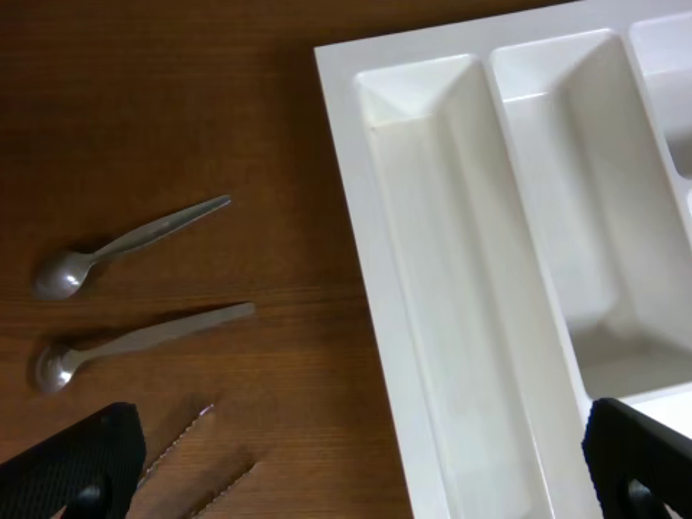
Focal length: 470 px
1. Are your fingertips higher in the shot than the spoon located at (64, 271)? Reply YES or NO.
NO
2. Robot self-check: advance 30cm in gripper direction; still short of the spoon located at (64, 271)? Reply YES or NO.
NO
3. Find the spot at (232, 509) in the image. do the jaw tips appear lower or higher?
higher
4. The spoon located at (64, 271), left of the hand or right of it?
left
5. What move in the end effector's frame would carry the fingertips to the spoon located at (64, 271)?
left 18.0cm, then down 5.5cm, then forward 17.3cm
